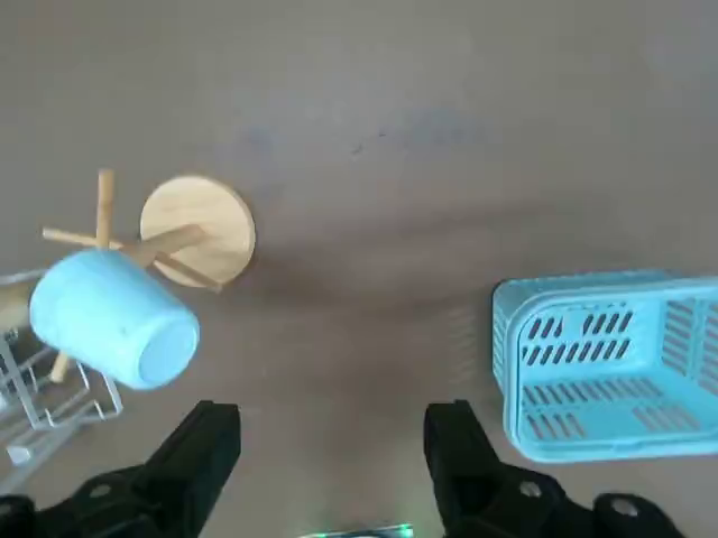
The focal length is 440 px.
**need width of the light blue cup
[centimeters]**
6.9 cm

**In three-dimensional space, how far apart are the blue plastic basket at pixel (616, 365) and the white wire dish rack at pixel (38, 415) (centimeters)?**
85.1 cm

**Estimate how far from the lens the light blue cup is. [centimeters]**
26.3 cm

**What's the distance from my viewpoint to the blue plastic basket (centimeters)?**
61.4 cm

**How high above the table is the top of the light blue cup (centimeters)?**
33.5 cm

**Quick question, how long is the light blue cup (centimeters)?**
10.3 cm

